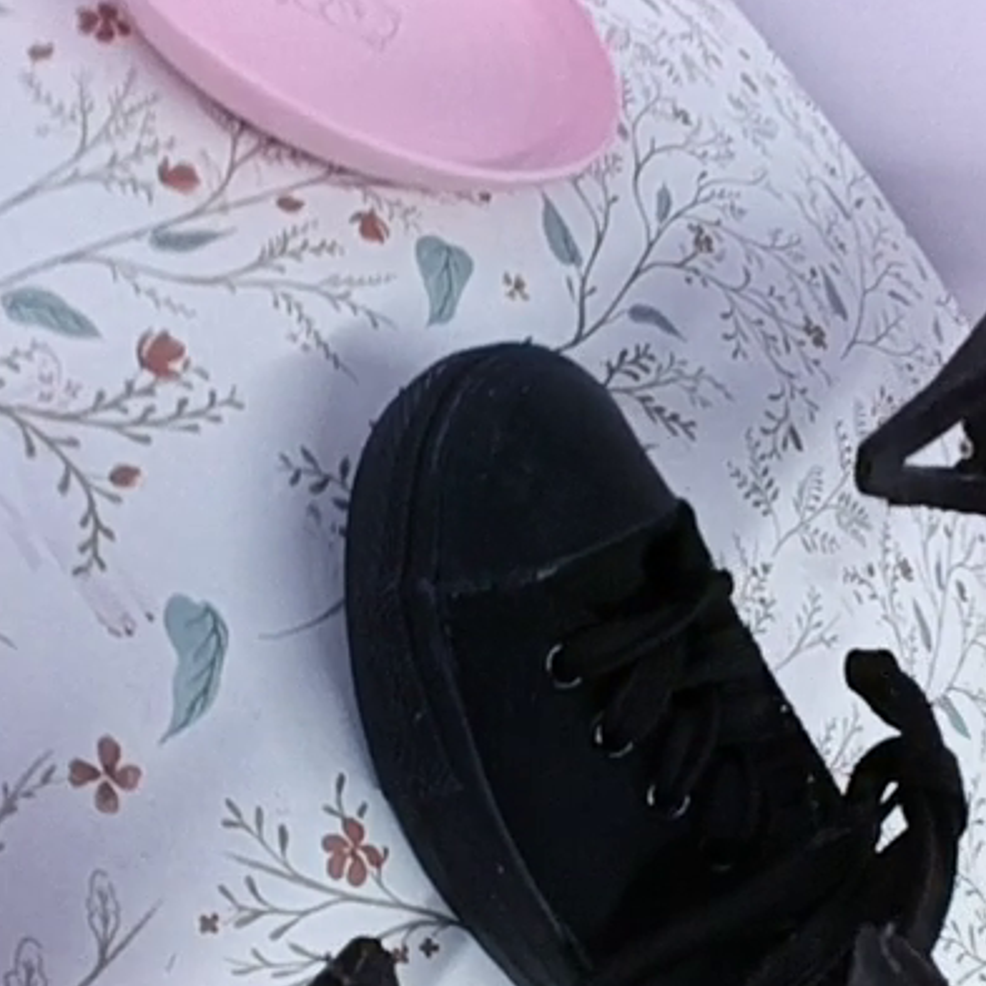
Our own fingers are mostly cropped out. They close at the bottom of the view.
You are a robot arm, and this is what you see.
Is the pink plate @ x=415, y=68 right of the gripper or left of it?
Left.
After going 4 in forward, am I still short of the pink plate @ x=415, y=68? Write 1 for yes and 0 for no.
1
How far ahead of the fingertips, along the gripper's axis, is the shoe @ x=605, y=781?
Roughly 60 mm.
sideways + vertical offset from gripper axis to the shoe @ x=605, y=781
4 mm to the left, then 21 mm down.
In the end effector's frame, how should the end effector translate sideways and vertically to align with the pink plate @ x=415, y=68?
69 mm to the left, then 123 mm up.
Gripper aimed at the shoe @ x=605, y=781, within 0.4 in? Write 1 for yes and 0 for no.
0
